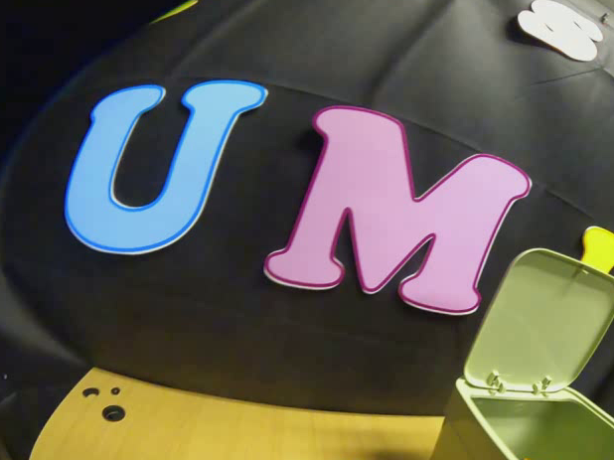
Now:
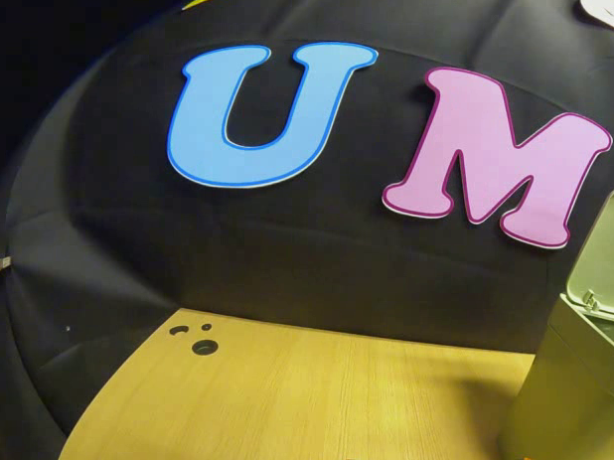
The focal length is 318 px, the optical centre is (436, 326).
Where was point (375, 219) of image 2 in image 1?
[262, 288]
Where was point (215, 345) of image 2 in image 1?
[122, 411]
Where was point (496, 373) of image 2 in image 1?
[411, 442]
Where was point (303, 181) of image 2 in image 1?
[186, 246]
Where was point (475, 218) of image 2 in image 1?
[369, 287]
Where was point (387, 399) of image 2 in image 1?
out of view
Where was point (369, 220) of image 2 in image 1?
[257, 288]
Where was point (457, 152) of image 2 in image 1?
[346, 211]
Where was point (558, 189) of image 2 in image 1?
[466, 247]
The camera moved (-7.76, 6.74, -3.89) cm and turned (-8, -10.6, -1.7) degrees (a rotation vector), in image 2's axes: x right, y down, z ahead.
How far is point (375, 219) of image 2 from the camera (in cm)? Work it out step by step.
Match in image 1: (262, 288)
Lens distortion: too large to triangulate
Depth: about 49.4 cm
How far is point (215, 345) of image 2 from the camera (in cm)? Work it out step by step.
Match in image 1: (122, 411)
Lens distortion: too large to triangulate
Depth: about 50.8 cm
